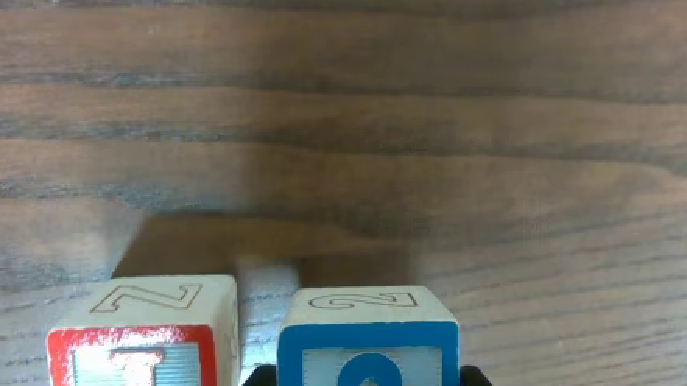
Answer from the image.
Looking at this photo, what's the depth of point 312,361 (centimetres)? Reply in plain English.

The depth of point 312,361 is 7.8 cm.

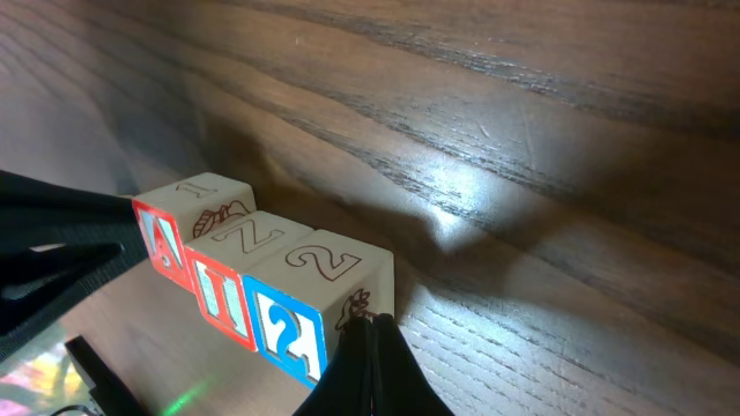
Looking at this photo, what's the depth of point 124,90 (centimetres)? Reply in plain English.

The depth of point 124,90 is 16.1 cm.

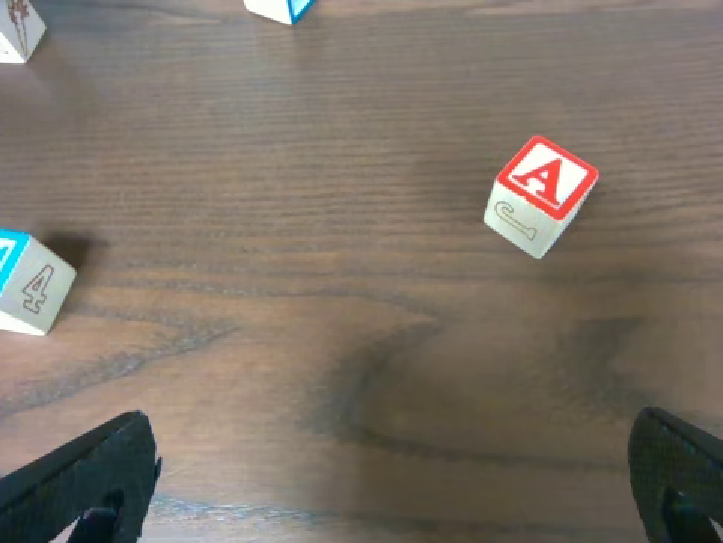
Looking at this photo, what's the depth of point 433,368 (centimetres)? Reply in plain English.

The depth of point 433,368 is 18.2 cm.

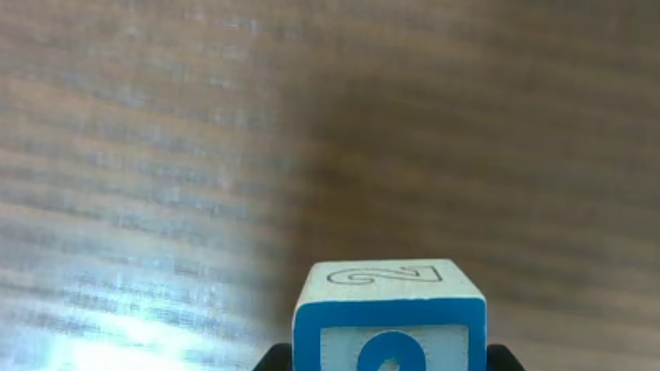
Looking at this photo, what's the depth of point 47,88 (centimetres)? Reply in plain English.

The depth of point 47,88 is 10.9 cm.

